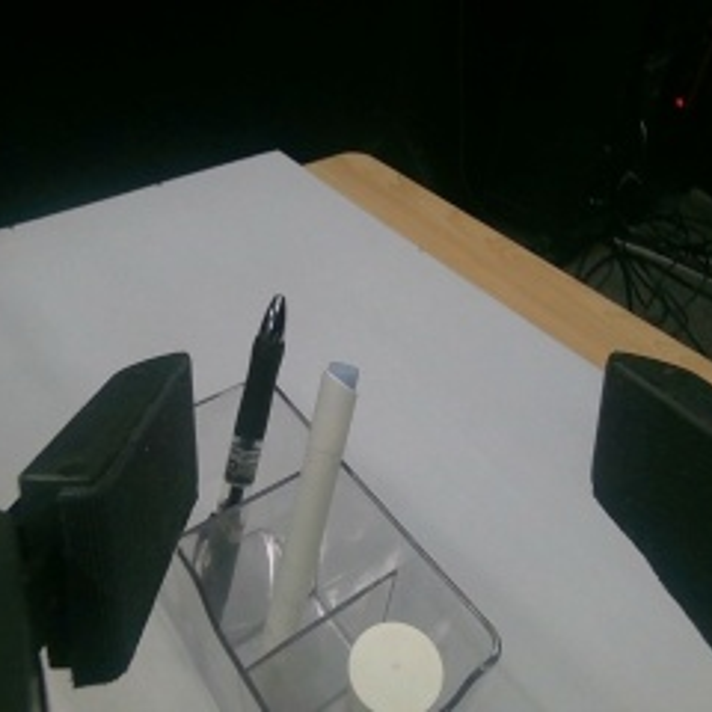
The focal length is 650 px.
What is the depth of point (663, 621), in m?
0.290
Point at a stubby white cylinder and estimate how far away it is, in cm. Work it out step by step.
Pixel: (396, 660)
Endpoints: (348, 667), (440, 667)
Size in the image = 440 - 348 = 92 px
True size ≈ 2.6 cm
Distance = focal length * true size / size in the image = 650 * 2.6 / 92 = 18.4 cm
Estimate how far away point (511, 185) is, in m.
1.619
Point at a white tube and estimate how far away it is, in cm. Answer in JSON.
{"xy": [336, 399], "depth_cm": 20.3}
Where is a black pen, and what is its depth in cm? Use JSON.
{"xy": [271, 339], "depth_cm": 22.9}
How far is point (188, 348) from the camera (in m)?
0.405
